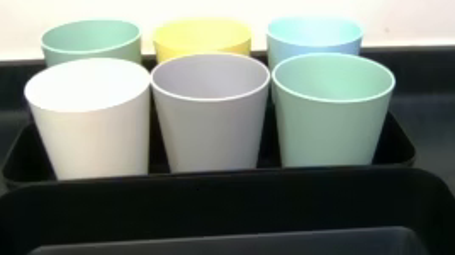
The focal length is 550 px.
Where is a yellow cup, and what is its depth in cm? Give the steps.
Pixel: (230, 33)
Opposite edges: (153, 42), (250, 34)
Apparent size = sqrt((250 - 153)^2 + (42 - 34)^2) = 97 px
Actual size ≈ 8.2 cm
Distance = focal length * actual size / apparent size = 550 * 8.2 / 97 = 46.5 cm
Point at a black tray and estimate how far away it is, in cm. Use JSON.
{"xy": [180, 252], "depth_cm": 34.9}
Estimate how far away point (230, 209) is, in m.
0.353
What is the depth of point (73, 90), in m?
0.380
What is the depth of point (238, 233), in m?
0.362
